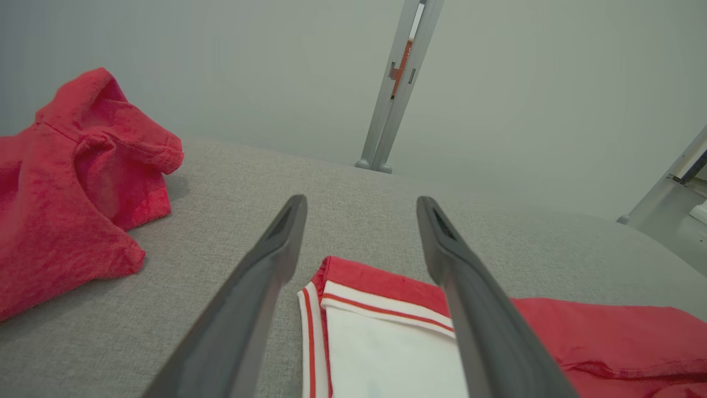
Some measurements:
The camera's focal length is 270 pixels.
less depth (the surface at 161,323 vs the surface at 179,46): the surface at 161,323
the garment @ 380,348 depth from viewpoint: 18.3cm
closest between the surface at 314,252 and the surface at 204,57: the surface at 314,252
nearer to lens (the surface at 559,62 / the surface at 554,177): the surface at 559,62
the surface at 444,62 distance from lens: 63.6cm
dist the surface at 204,57 to the garment @ 380,348: 67.8cm
the surface at 559,62 to the surface at 444,62 dist: 29.4cm
